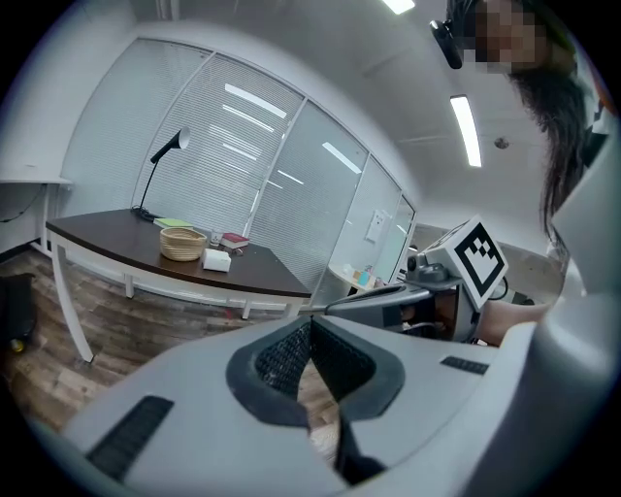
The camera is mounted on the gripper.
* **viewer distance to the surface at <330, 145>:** 148.8 cm
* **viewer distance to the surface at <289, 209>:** 146.1 cm
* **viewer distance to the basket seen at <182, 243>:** 42.8 cm
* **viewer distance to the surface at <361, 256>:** 224.7 cm
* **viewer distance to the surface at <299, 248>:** 163.8 cm
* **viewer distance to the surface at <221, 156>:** 101.9 cm
